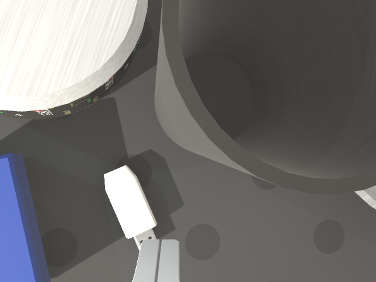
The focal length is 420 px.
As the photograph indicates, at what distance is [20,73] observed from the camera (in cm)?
13.3

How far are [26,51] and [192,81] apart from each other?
0.223 feet

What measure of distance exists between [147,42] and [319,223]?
0.110 m

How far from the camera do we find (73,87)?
0.137 m

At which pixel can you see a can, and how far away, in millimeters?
(50,42), 135 millimeters

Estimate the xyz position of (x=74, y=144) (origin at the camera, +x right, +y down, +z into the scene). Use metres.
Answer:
(-0.046, 0.002, 0.169)

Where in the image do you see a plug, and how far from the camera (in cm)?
(130, 204), 16.5 cm

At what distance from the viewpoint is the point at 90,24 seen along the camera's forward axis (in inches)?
5.44

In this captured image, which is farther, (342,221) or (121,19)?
(342,221)

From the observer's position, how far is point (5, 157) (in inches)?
5.67

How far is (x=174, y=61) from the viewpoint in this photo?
75 mm

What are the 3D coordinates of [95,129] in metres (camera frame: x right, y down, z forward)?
(-0.038, -0.005, 0.171)

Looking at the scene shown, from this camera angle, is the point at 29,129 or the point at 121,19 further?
the point at 29,129

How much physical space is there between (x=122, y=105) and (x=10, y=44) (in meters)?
0.052

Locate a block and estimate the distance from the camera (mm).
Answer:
(3, 236), 143 mm

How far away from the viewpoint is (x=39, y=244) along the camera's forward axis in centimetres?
15.8

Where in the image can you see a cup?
[294, 78]

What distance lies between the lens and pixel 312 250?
7.33 inches

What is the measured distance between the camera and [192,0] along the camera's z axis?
4.44 inches

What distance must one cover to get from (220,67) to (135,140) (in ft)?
0.155
